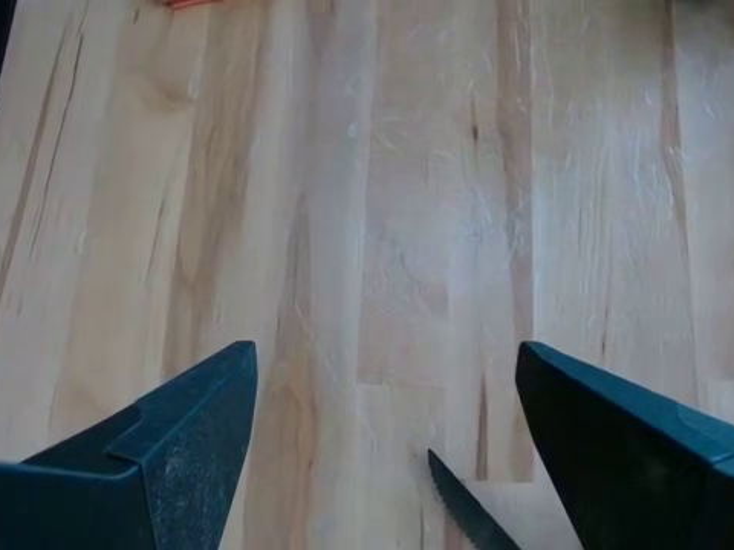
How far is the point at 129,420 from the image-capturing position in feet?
0.219

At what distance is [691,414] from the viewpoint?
0.239ft

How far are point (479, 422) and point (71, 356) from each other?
7.49 inches

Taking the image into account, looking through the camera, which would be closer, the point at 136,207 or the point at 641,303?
the point at 136,207

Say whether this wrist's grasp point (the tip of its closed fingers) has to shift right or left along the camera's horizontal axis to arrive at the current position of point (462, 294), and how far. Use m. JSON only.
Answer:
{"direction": "right", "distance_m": 0.042}

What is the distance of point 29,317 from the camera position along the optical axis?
0.215 meters

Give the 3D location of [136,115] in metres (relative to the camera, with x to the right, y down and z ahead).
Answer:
(-0.115, -0.080, 0.240)

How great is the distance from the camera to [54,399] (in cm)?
21.0

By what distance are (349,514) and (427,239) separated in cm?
13.4

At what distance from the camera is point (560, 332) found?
252 millimetres

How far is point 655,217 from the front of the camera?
0.891 feet

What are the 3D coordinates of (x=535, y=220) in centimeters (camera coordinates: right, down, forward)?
(8.7, -2.8, 26.1)

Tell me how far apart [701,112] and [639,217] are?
78 millimetres

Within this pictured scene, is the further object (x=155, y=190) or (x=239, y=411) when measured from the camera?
(x=155, y=190)

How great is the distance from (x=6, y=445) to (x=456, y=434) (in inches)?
7.86

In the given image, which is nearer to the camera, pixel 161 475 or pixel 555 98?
pixel 161 475

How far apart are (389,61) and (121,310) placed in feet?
0.611

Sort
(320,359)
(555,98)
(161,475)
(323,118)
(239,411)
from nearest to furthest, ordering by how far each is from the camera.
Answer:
(161,475)
(239,411)
(320,359)
(323,118)
(555,98)

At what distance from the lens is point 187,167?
23.9cm

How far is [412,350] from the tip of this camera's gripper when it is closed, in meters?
0.131

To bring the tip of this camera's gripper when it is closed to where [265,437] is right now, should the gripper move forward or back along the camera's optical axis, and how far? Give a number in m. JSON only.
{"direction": "forward", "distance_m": 0.112}

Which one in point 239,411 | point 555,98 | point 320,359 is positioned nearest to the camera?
point 239,411

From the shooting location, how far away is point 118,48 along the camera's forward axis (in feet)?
0.804

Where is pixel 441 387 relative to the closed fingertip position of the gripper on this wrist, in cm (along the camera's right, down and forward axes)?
(3.0, 3.5, 12.8)

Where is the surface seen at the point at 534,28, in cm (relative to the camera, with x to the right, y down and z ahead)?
(9.4, -13.9, 28.3)

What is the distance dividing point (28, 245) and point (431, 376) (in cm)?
19.9

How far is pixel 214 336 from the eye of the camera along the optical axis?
0.226m
